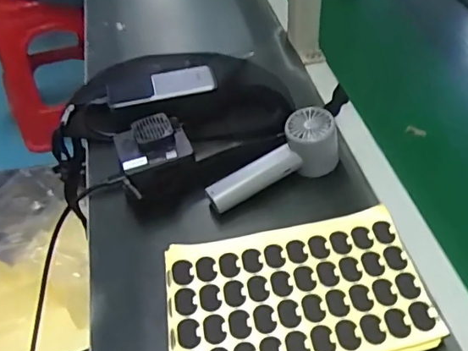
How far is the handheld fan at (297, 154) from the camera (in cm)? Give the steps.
Opposite edges: (205, 191), (338, 141)
Actual size ≈ 15.4 cm
Apparent size = √((338 − 205)² + (191 − 141)²) = 142 px
Focal length ≈ 500 px
Distance from the camera = focal length × actual size ÷ apparent size = 500 × 15.4 ÷ 142 = 54.2 cm
